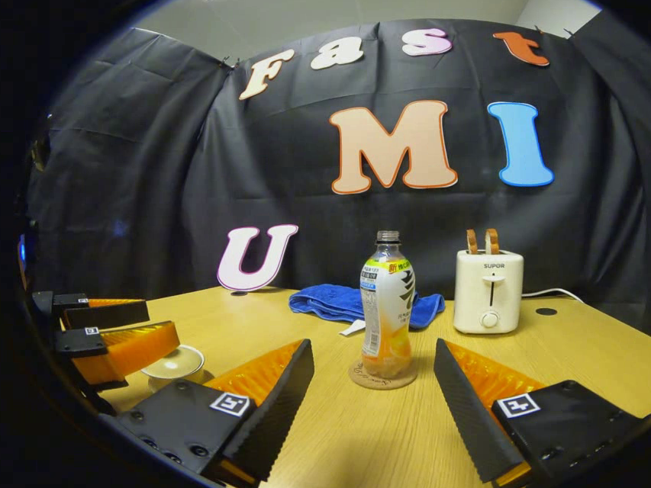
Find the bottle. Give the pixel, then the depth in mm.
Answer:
[386,310], 280 mm

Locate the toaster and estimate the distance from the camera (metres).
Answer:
[490, 292], 0.385 metres

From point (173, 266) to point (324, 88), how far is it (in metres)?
1.065

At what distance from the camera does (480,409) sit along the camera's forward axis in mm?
58

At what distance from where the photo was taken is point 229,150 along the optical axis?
1.067 m

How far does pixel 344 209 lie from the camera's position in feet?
2.716

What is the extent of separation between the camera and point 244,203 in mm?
1053

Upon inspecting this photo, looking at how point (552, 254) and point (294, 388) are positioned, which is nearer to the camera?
point (294, 388)

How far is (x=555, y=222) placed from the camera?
485 millimetres

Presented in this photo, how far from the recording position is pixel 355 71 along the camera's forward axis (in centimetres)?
73.1

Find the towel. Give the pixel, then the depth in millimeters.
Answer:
(333, 303), 620 millimeters

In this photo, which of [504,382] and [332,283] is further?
[332,283]

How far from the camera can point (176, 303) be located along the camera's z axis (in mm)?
640

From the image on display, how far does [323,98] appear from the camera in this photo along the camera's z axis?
0.801 m

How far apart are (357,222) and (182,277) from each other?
2.808 ft

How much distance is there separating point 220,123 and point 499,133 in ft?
4.229

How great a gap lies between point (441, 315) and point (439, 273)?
0.190 metres

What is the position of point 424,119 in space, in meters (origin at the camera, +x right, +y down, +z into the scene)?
(0.294, -0.457, 0.636)

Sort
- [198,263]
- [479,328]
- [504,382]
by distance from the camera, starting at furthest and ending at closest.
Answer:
1. [198,263]
2. [479,328]
3. [504,382]

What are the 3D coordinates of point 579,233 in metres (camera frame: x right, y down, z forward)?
(0.774, -0.034, 0.443)

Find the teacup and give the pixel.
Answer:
(173, 364)
